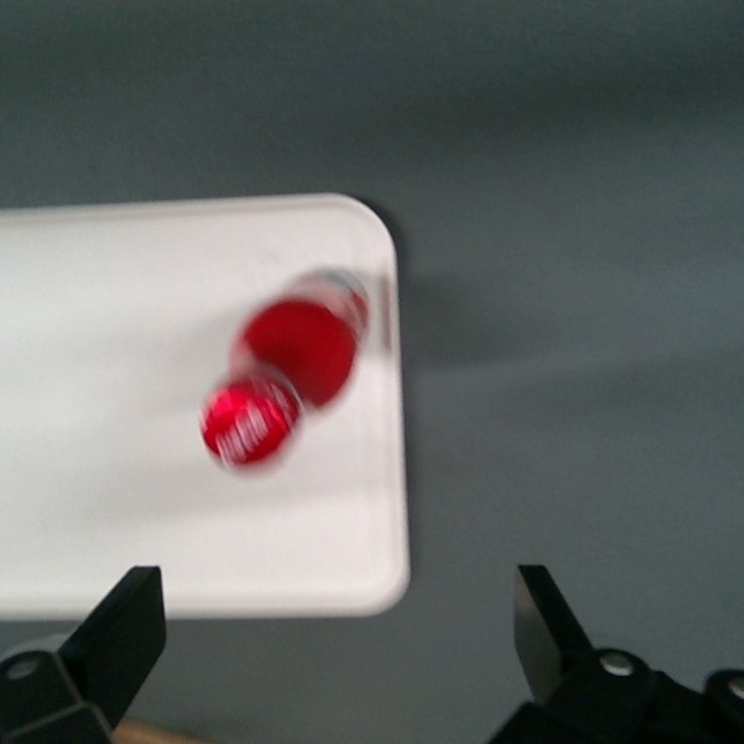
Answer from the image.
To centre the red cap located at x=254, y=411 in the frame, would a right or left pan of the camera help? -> left
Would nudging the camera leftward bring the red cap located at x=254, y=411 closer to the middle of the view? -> yes
